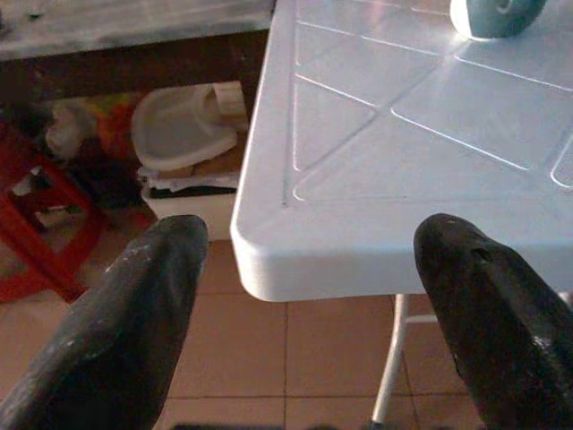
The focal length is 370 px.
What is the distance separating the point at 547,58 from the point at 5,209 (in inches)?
41.36

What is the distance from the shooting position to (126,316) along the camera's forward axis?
0.198 feet

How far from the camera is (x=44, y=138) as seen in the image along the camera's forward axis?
1145 millimetres

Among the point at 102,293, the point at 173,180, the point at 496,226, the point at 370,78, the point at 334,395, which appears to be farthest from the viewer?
the point at 173,180

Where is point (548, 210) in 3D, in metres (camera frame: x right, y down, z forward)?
(0.122, -0.002, 0.171)

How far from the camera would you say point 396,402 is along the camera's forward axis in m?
0.78

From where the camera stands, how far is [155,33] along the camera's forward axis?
483mm

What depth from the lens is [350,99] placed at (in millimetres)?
269

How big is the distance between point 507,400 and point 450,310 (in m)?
0.02

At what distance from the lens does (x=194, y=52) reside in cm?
50.9

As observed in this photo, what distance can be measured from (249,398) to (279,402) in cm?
7.0

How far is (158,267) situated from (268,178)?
0.14m

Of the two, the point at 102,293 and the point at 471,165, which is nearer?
the point at 102,293

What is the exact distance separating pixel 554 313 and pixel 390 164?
0.15m

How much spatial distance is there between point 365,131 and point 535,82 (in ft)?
0.46

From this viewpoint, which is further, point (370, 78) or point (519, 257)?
point (370, 78)

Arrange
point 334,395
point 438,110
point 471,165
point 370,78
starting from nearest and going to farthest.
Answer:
point 471,165 → point 438,110 → point 370,78 → point 334,395

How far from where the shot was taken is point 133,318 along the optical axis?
0.200ft

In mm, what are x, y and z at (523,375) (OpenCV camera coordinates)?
(39, 27, 60)

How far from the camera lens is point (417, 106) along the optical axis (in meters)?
0.25

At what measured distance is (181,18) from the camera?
1.639 feet

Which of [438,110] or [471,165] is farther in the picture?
[438,110]

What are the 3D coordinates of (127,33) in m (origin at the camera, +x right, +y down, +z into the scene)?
(-0.220, -0.245, 0.487)
